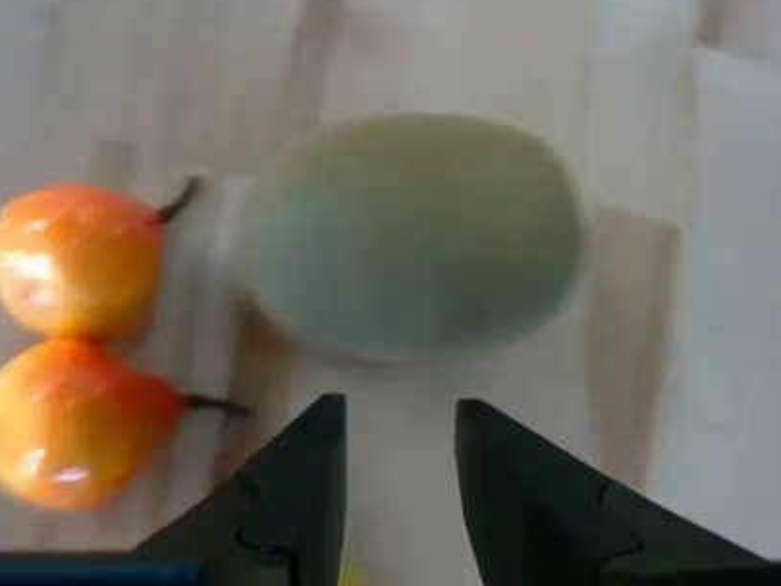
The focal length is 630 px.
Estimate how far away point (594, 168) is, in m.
0.18
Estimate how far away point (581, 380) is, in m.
0.17
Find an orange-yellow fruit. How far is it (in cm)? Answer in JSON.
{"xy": [78, 415], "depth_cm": 10.8}
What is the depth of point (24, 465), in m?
0.11
